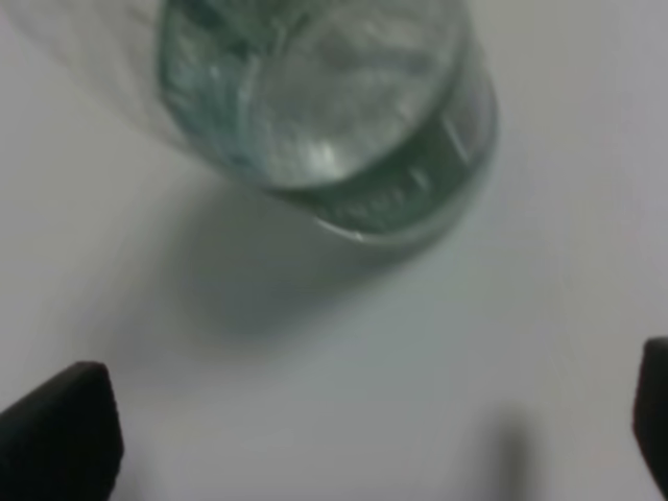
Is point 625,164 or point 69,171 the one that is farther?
point 69,171

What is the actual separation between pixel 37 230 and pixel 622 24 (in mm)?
187

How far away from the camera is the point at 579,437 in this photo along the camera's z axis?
14.3 cm

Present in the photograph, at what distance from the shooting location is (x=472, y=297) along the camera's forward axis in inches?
6.24

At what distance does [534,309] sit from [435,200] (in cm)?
3.7

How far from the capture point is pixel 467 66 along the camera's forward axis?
0.558 feet

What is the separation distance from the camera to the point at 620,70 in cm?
15.8

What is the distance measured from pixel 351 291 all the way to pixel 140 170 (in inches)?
3.33

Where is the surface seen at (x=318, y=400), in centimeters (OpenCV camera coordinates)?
(-0.4, 4.0, 16.7)

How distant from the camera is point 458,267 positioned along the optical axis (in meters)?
0.161

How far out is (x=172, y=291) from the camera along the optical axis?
191 millimetres

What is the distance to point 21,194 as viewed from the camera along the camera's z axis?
0.222 m

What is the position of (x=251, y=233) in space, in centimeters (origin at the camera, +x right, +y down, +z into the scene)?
(-2.4, -0.4, 18.6)

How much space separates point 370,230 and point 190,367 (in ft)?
0.214

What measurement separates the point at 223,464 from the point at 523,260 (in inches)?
3.76

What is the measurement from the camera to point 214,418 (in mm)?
176

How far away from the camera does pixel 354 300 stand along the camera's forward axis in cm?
17.0

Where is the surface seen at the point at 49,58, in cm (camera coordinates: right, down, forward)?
(-10.4, -6.9, 23.5)
